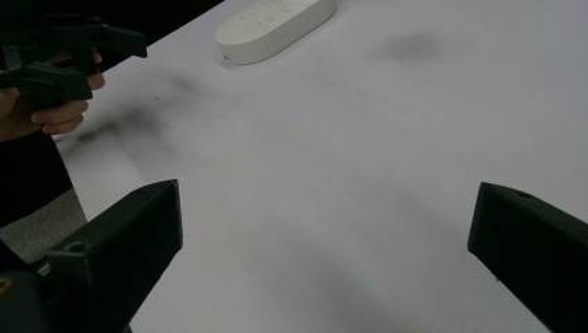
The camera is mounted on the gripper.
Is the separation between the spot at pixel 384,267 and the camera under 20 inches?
Yes
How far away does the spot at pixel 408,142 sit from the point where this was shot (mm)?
Roughly 231 millimeters.
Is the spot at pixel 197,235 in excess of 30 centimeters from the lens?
No
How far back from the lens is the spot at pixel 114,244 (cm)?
It's about 6.4 centimeters away.
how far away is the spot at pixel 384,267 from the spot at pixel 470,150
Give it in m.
The distance is about 0.105 meters.
